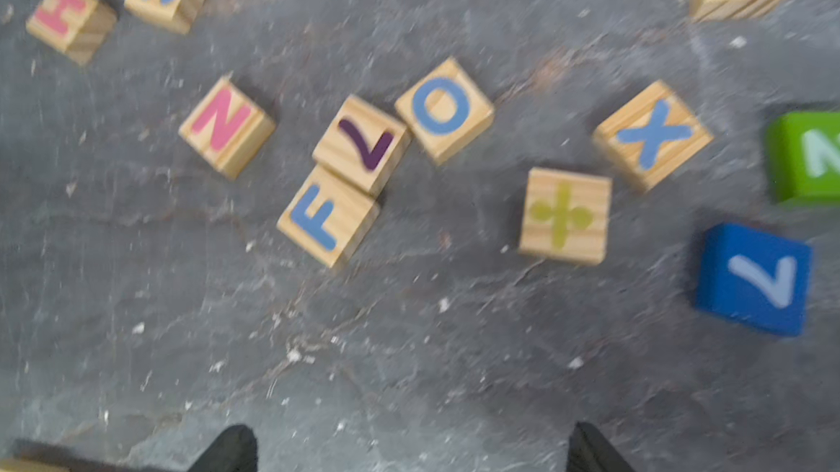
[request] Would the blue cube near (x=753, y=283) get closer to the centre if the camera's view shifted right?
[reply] yes
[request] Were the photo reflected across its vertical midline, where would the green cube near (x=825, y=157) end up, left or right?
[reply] left
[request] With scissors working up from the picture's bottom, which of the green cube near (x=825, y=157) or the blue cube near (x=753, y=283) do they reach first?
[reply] the blue cube
